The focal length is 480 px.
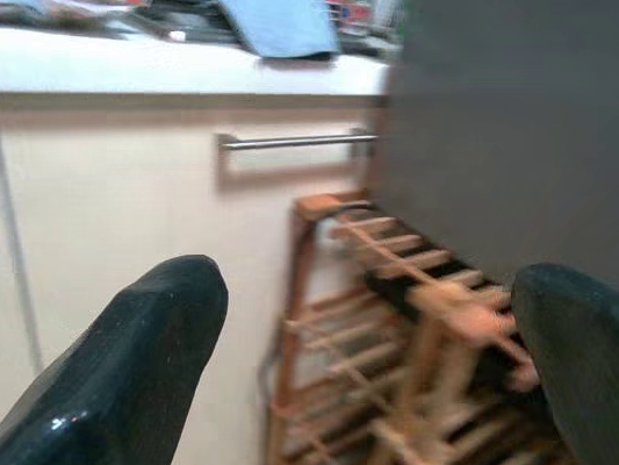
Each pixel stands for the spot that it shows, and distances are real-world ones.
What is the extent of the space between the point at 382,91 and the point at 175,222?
26.7 centimetres

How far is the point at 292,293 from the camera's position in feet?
2.040

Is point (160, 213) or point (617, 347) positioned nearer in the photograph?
point (617, 347)

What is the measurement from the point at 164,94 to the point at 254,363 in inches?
16.03

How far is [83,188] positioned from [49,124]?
0.060m

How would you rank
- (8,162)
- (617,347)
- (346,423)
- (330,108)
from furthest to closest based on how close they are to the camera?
1. (346,423)
2. (330,108)
3. (8,162)
4. (617,347)

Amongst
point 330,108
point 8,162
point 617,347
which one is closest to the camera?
point 617,347

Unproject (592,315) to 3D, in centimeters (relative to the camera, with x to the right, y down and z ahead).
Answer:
(4.6, 1.3, 7.4)

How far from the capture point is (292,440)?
771 millimetres

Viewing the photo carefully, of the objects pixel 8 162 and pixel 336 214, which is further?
pixel 336 214

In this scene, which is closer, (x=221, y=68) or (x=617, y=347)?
(x=617, y=347)

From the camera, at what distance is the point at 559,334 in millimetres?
83

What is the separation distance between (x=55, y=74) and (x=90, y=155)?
71mm

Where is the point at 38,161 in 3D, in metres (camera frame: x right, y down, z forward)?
(-0.212, -0.056, 0.382)

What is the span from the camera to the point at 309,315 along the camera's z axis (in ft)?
2.104

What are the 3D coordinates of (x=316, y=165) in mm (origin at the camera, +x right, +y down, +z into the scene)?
(9, -76, 543)

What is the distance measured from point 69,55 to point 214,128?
13.6 centimetres

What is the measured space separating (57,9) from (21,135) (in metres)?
0.101

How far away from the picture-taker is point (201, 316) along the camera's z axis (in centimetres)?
8.8

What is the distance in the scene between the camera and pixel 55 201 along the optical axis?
0.404 meters

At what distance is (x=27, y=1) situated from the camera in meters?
0.362

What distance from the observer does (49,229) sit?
1.351 ft

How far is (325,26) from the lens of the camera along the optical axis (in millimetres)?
465
